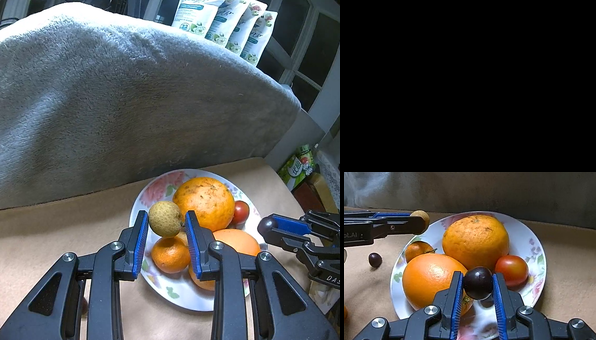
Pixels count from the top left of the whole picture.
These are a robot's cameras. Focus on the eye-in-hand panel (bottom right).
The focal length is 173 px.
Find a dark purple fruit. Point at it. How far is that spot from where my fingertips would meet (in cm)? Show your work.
Where the fingertips would meet: pixel (476, 282), depth ≈ 12.9 cm
Dark purple fruit: pixel (478, 283), depth ≈ 11.1 cm
Forward = object depth − fingertip depth = 11.1 − 12.9 = -1.8 cm
Right of the fingertips ≈ 0.1 cm
Down from the fingertips ≈ -0.4 cm
Total distance = √(forward² + right² + down²) = √((-1.8)² + 0.1² + (-0.4)²) = 1.8 cm
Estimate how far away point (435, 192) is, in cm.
24.9
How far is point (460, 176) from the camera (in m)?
0.22
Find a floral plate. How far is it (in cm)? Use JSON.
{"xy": [534, 236], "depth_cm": 19.1}
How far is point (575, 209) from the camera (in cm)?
19.0
